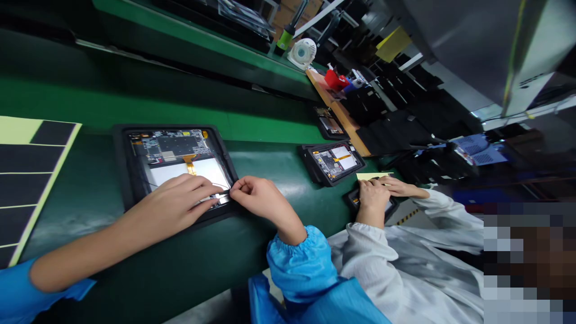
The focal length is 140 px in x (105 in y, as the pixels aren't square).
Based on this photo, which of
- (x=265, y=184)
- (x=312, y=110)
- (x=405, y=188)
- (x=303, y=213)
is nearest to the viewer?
(x=265, y=184)

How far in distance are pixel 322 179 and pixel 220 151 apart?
0.278 m

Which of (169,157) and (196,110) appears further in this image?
(196,110)

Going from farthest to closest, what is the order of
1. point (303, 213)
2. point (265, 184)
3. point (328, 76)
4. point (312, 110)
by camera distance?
1. point (328, 76)
2. point (312, 110)
3. point (303, 213)
4. point (265, 184)

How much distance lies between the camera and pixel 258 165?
0.342 m

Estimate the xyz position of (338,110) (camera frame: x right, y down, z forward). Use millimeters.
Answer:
(272, -312, 673)

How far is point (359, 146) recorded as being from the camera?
0.607 m

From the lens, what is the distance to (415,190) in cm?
51.6

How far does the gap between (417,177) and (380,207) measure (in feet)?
1.623

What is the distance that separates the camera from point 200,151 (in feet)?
0.891

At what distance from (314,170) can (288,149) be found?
0.361ft

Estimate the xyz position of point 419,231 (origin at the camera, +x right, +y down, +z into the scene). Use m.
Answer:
(0.494, 0.341, 0.497)

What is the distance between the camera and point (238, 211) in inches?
10.43

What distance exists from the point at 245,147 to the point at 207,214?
20.1 centimetres

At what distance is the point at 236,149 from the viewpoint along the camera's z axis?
0.336 metres

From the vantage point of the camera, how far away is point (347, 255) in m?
0.329

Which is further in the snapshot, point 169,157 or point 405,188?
point 405,188

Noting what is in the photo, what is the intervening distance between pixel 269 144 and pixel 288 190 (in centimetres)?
17.3

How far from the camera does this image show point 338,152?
0.469 meters

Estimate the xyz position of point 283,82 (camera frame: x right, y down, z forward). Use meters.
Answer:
(0.013, -0.595, 0.818)

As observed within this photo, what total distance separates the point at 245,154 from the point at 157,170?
16.5cm

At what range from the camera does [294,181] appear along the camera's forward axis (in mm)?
375
